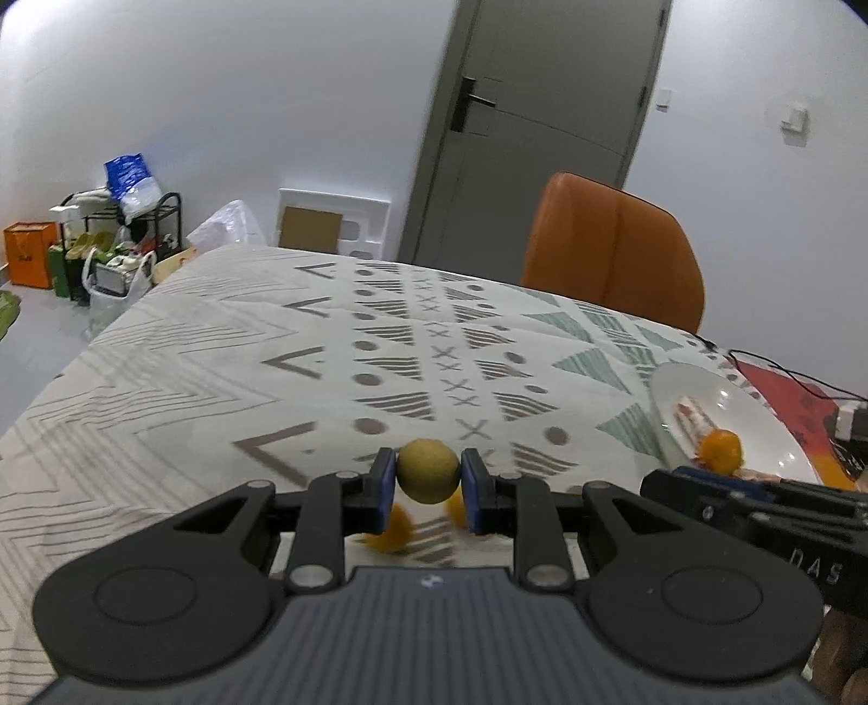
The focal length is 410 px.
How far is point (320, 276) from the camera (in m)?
0.389
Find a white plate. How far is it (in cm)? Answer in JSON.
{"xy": [773, 451], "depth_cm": 27.6}
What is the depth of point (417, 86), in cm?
126.3
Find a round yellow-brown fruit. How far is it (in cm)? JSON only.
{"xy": [399, 530], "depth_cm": 16.9}
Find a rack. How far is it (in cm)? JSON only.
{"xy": [170, 206], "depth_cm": 136.3}
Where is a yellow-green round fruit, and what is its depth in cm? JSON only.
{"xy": [429, 475], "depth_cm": 13.4}
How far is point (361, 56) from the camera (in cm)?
117.6
